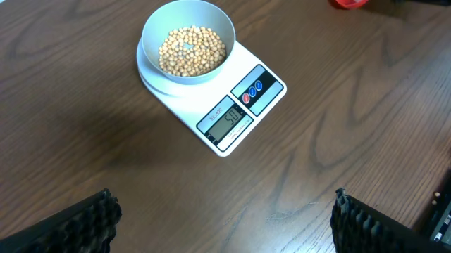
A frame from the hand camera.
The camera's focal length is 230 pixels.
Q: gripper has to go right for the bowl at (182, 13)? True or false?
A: false
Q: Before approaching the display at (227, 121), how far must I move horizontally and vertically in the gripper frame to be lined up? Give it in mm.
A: 2 to the right; 69 down
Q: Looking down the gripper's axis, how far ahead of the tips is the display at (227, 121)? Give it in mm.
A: 233
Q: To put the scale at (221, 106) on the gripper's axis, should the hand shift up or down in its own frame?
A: down
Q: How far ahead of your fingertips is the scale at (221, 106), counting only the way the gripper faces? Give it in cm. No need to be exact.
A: 25
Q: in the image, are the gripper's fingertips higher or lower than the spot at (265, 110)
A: lower
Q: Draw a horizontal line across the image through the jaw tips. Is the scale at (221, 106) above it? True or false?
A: true
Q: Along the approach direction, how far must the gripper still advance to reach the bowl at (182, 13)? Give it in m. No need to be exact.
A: 0.29
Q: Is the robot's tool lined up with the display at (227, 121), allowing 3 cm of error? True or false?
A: false
